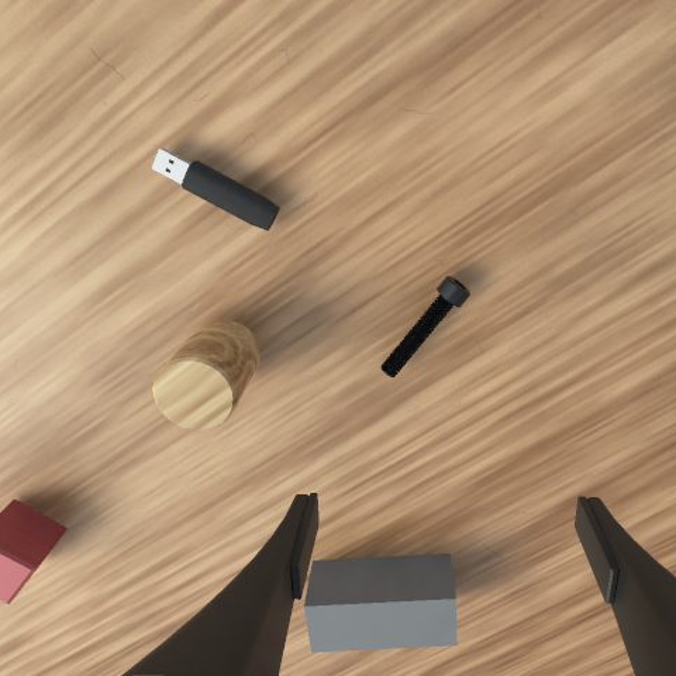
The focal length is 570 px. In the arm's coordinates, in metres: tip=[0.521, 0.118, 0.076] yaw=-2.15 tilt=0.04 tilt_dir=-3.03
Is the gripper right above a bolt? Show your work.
Bolt: pixel (427, 324)
Spot straight below the gripper: (428, 361)
Error right in the picture: about -0.001 m
Error up in the picture: about 0.021 m
Picture right, in the arm's axes = (cos(yaw), sin(yaw)) = (cos(-2.15), sin(-2.15)) = (-0.547, -0.837)
Picture up, in the arm's axes = (-sin(yaw), cos(yaw)) = (0.837, -0.547)
Move = error right * picture right + error up * picture up = -0.001 * (-0.547, -0.837) + 0.021 * (0.837, -0.547) = (0.018, -0.011) m
Goal = tip + move = (0.521, 0.118) + (0.018, -0.011) = (0.539, 0.107) m
Length of the move = sqrt(0.018^2 + (-0.011)^2) = 0.021 m
Lined up (within 0.02 m)? 0.021 >= 0.02, so no
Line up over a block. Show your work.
Block: pixel (380, 603)
Spot straight below the gripper: (428, 361)
Error right in the picture: about -0.021 m
Error up in the picture: about -0.108 m
Picture right, in the arm's axes = (cos(yaw), sin(yaw)) = (cos(-2.15), sin(-2.15)) = (-0.547, -0.837)
Picture up, in the arm's axes = (-sin(yaw), cos(yaw)) = (0.837, -0.547)
Move = error right * picture right + error up * picture up = -0.021 * (-0.547, -0.837) + (-0.108) * (0.837, -0.547) = (-0.079, 0.077) m
Goal = tip + move = (0.521, 0.118) + (-0.079, 0.077) = (0.442, 0.195) m
Length of the move = sqrt((-0.079)^2 + 0.077^2) = 0.110 m
Lined up before the move (within 0.02 m)? 0.110 >= 0.02, so no
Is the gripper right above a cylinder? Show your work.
Cylinder: pixel (207, 375)
Spot straight below the gripper: (428, 361)
Error right in the picture: about -0.081 m
Error up in the picture: about 0.014 m, ignoring height (the point only appears below the landing spot because of the viewpoint)
Picture right, in the arm's axes = (cos(yaw), sin(yaw)) = (cos(-2.15), sin(-2.15)) = (-0.547, -0.837)
Picture up, in the arm's axes = (-sin(yaw), cos(yaw)) = (0.837, -0.547)
Move = error right * picture right + error up * picture up = -0.081 * (-0.547, -0.837) + 0.014 * (0.837, -0.547) = (0.056, 0.060) m
Goal = tip + move = (0.521, 0.118) + (0.056, 0.060) = (0.577, 0.178) m
Length of the move = sqrt(0.056^2 + 0.060^2) = 0.082 m
Lined up (within 0.02 m)? 0.082 >= 0.02, so no
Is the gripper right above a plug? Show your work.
Plug: pixel (217, 189)
Spot straight below the gripper: (428, 361)
Error right in the picture: about -0.079 m
Error up in the picture: about 0.075 m
Picture right, in the arm's axes = (cos(yaw), sin(yaw)) = (cos(-2.15), sin(-2.15)) = (-0.547, -0.837)
Picture up, in the arm's axes = (-sin(yaw), cos(yaw)) = (0.837, -0.547)
Move = error right * picture right + error up * picture up = -0.079 * (-0.547, -0.837) + 0.075 * (0.837, -0.547) = (0.106, 0.025) m
Goal = tip + move = (0.521, 0.118) + (0.106, 0.025) = (0.627, 0.143) m
Length of the move = sqrt(0.106^2 + 0.025^2) = 0.109 m
Lined up (within 0.02 m)? 0.109 >= 0.02, so no
